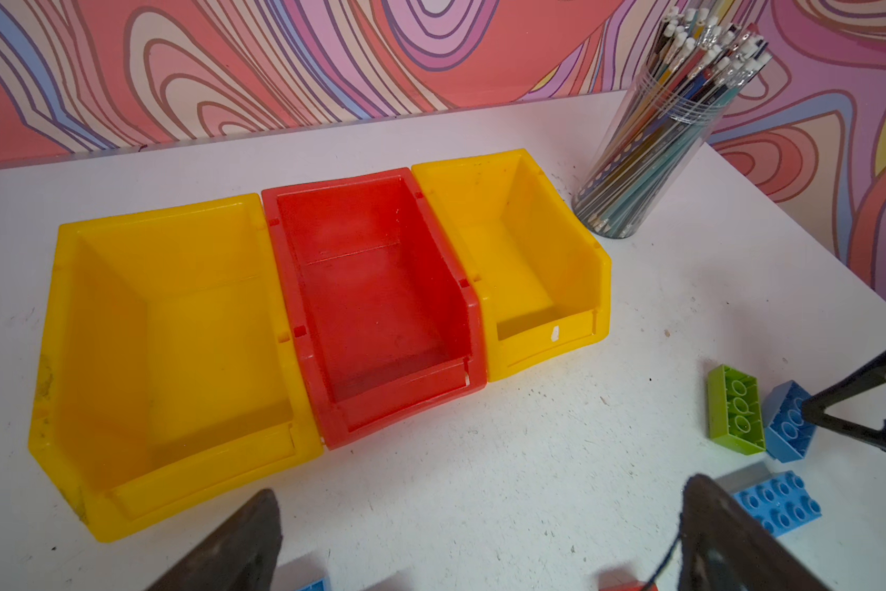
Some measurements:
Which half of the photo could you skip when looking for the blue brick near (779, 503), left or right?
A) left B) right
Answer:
A)
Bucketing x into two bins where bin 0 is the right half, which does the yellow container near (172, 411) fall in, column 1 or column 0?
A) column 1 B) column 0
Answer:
A)
